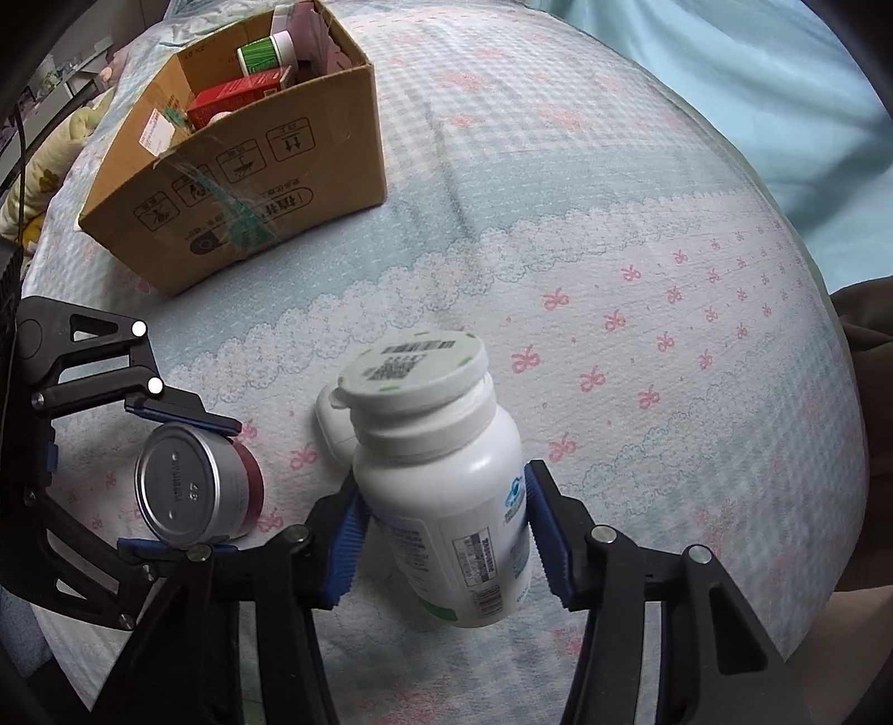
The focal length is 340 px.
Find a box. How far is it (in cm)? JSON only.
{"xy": [181, 202], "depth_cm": 11.5}
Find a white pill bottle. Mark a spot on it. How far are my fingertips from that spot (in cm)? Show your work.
Where the fingertips would meet: pixel (450, 477), depth ≈ 12.9 cm
White pill bottle: pixel (438, 459), depth ≈ 8.4 cm
Forward = object depth − fingertip depth = 8.4 − 12.9 = -4.5 cm
Right of the fingertips ≈ -0.3 cm
Down from the fingertips ≈ -1.7 cm
Distance = √(forward² + right² + down²) = √((-4.5)² + (-0.3)² + (-1.7)²) = 4.8 cm
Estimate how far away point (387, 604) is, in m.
0.137
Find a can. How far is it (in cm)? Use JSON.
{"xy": [200, 482], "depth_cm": 10.4}
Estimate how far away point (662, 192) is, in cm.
21.6
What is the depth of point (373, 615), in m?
0.135
